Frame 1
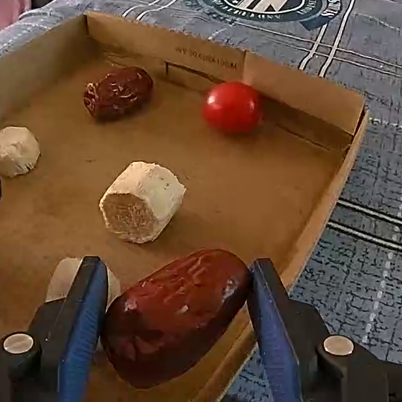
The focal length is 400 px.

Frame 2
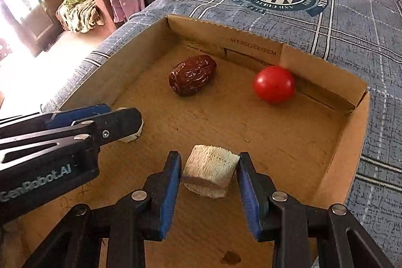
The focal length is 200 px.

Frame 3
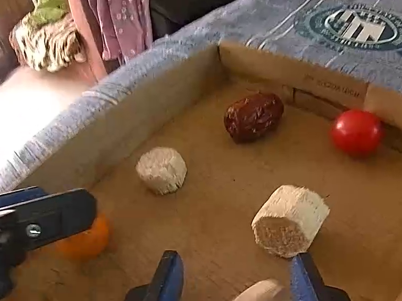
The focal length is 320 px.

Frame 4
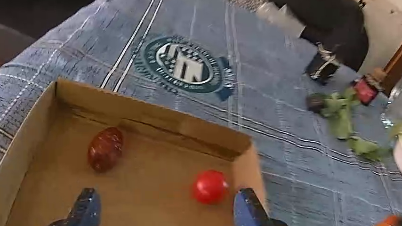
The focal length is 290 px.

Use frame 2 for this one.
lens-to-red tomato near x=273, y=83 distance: 14.1 centimeters.
